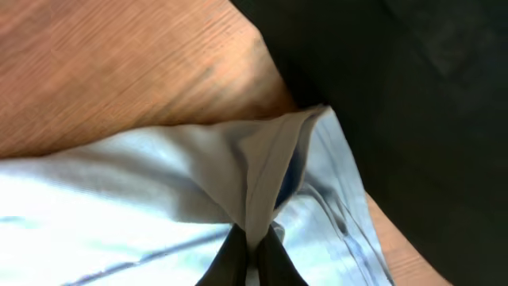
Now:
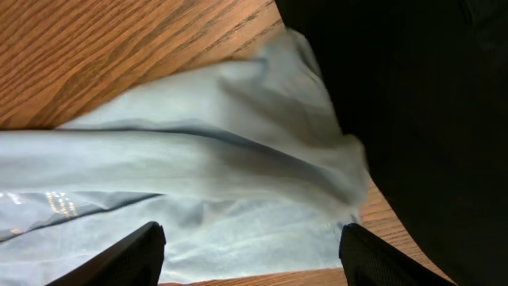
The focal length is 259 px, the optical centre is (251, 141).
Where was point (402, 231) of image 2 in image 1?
[418, 257]
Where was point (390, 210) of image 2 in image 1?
[402, 237]
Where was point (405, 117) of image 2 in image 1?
[401, 152]
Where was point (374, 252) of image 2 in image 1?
on the gripper
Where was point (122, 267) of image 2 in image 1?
on the gripper
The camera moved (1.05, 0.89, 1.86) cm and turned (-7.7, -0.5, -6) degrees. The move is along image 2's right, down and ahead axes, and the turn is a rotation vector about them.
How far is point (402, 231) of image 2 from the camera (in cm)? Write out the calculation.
In image 1: (418, 257)
Lens distortion: small
Corrected for the turn = (418, 257) rotated by (7.7, 0.5, 6) degrees = (402, 234)
Parallax in y = 234 - 231 = 3 px, too small to triangulate
Depth by eye ≈ 19.2 cm
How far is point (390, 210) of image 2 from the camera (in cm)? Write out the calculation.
In image 1: (402, 237)
Lens distortion: small
Corrected for the turn = (402, 237) rotated by (7.7, 0.5, 6) degrees = (390, 214)
Parallax in y = 214 - 210 = 4 px, too small to triangulate
Depth by eye ≈ 18.6 cm
